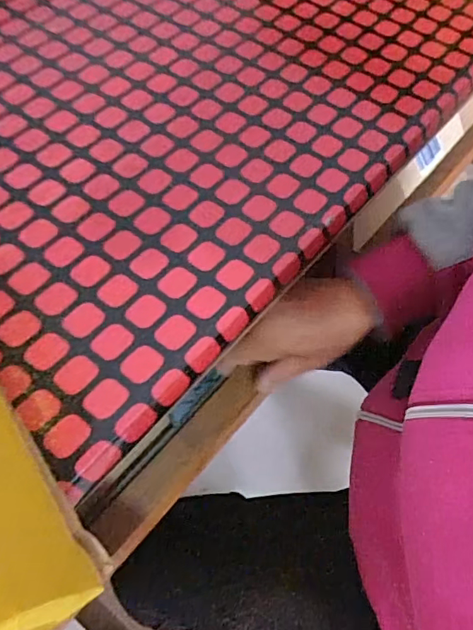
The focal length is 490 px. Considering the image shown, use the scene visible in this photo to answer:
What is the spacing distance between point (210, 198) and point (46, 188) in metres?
0.114

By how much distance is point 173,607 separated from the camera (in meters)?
0.476

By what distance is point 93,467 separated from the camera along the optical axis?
289 mm

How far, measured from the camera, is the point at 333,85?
40.1 cm

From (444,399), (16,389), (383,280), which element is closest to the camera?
(444,399)

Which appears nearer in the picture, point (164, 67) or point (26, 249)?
point (26, 249)

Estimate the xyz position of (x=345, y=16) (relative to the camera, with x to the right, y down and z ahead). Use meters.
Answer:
(0.110, -0.275, 0.448)

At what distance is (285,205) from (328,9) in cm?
24.0

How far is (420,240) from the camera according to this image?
0.357 meters

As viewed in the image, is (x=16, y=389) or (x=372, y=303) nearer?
(x=16, y=389)

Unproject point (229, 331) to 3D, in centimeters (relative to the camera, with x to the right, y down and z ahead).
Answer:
(0.4, 1.2, 31.4)

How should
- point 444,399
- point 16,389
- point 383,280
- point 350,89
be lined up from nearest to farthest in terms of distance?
point 444,399, point 16,389, point 383,280, point 350,89

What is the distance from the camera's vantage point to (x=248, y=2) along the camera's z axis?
0.473 meters

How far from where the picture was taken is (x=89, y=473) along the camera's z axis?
289 millimetres

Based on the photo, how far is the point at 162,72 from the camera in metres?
0.441

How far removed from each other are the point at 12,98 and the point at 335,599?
1.665ft

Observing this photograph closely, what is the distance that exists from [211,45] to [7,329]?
287 mm

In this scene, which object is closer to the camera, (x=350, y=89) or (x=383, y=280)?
(x=383, y=280)

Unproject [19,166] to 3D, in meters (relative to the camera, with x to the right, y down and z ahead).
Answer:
(-0.139, -0.104, 0.412)

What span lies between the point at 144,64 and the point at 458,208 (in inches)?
11.27

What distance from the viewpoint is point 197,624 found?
468 mm

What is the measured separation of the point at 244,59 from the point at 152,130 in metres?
0.104

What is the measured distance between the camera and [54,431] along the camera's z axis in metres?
0.297
